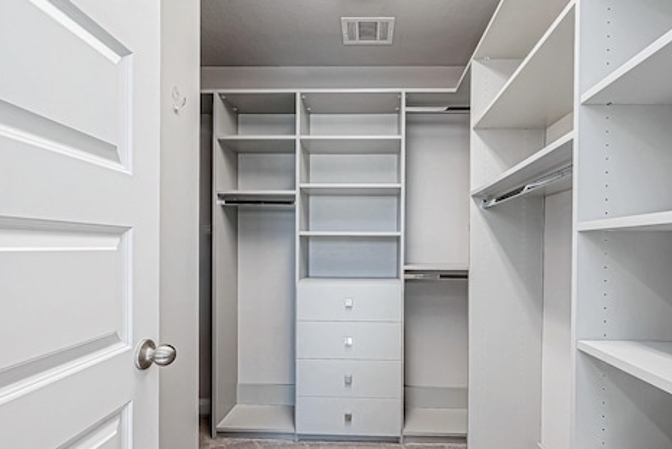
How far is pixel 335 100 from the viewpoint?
2.99m

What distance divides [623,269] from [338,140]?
2001mm

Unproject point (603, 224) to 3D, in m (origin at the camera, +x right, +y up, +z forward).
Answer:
(0.60, 0.00, 1.05)

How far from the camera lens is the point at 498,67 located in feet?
7.89

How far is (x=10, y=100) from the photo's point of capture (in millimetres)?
624

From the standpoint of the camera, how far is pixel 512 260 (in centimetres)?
235

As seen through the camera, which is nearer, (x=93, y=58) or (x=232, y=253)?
(x=93, y=58)

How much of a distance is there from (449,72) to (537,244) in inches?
55.8

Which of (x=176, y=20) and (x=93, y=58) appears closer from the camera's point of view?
(x=93, y=58)

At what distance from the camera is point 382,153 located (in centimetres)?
323

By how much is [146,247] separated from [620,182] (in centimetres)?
108

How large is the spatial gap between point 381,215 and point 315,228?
0.45m

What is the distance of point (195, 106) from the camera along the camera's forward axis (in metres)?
1.81

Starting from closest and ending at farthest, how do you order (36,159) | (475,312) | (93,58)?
(36,159) → (93,58) → (475,312)

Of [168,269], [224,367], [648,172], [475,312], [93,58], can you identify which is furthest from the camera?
[224,367]

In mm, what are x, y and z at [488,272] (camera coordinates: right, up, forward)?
(750, -236, 2350)

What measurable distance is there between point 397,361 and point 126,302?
209cm

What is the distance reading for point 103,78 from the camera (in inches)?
33.0

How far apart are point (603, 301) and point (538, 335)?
4.22 feet

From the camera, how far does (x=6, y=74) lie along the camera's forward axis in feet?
2.03

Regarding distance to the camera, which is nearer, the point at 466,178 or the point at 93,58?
the point at 93,58

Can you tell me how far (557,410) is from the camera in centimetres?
214

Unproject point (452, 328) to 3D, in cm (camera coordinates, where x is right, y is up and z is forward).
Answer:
(78, -69, 318)
